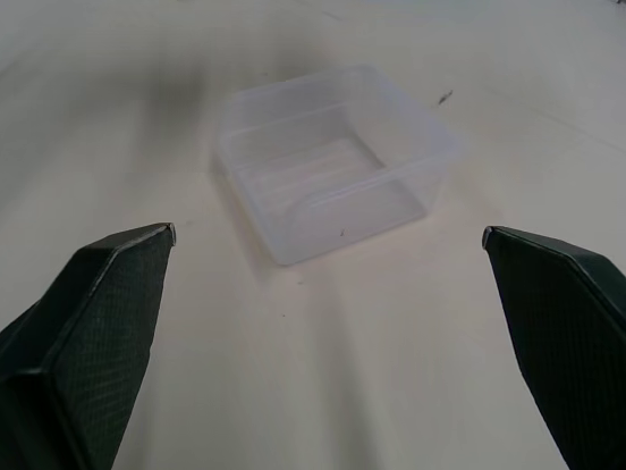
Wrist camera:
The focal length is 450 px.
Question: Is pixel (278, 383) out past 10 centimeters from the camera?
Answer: Yes.

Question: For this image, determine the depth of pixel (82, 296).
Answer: The depth is 6.2 centimeters.

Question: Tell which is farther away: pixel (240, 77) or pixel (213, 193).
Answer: It's pixel (240, 77).

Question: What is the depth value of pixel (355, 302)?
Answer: Roughly 22.3 centimeters from the viewpoint.

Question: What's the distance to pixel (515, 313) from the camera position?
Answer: 8.9 centimeters or so.

